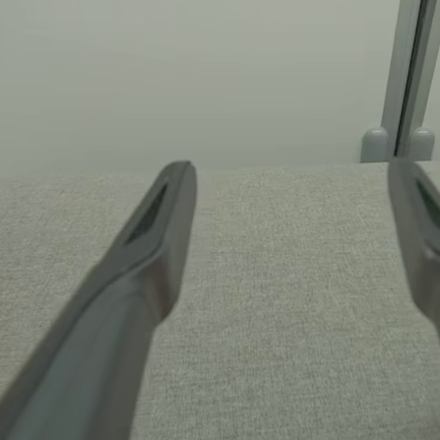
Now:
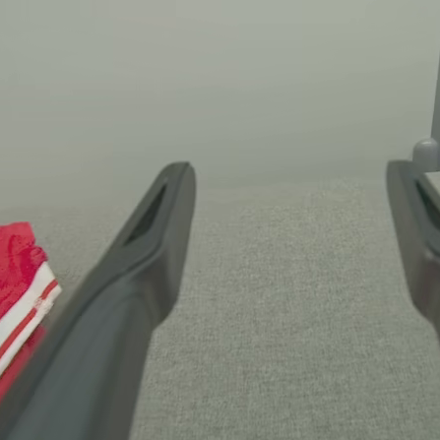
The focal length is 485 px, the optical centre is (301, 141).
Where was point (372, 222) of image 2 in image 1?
[307, 214]
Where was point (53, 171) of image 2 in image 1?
out of view
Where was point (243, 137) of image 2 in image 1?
[189, 118]
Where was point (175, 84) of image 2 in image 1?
[117, 59]
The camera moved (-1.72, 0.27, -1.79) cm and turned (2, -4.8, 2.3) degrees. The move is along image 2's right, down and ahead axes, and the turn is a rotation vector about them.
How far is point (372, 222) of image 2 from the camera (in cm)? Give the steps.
Match in image 1: (307, 214)
Lens distortion: small
Corrected for the turn = (307, 214) rotated by (-2, 4.8, -2.3) degrees = (351, 231)
Parallax in x = 351 - 372 = -21 px
Pixels from centre = 351 - 301 = 50 px
Depth = (focal length * move right - pixels from centre * move ahead) / parallax = (485 * (-1.72) - 50 * (-1.79)) / (-21) = (-834.2 - (-89.5)) / (-21) = -744.7 / (-21) = 35.5 cm
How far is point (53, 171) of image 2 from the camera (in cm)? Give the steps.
Match in image 1: out of view, so can't triangulate
Depth by eye ~ 73.7 cm
